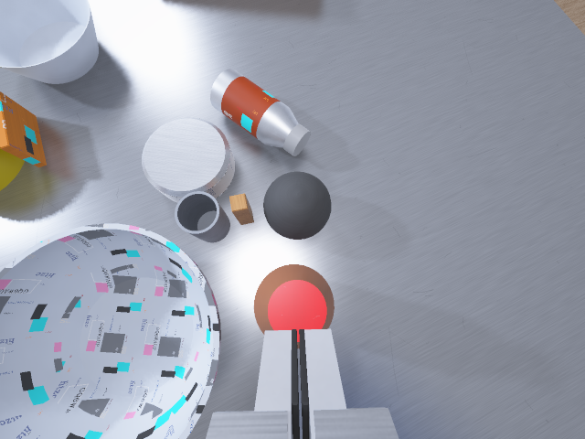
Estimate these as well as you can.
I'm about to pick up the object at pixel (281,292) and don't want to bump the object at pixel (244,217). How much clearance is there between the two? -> 2 in
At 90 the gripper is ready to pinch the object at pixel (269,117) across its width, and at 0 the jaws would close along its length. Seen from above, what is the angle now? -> 39 deg
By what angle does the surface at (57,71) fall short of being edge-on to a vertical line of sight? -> 25 deg
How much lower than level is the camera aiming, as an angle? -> 76 deg
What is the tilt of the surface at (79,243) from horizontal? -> 74 deg
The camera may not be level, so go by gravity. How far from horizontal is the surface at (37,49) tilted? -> 0 deg
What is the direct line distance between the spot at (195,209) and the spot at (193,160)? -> 2 in
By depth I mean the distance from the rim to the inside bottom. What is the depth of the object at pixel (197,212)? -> 2 in
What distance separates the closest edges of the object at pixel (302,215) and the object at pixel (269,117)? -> 1 in
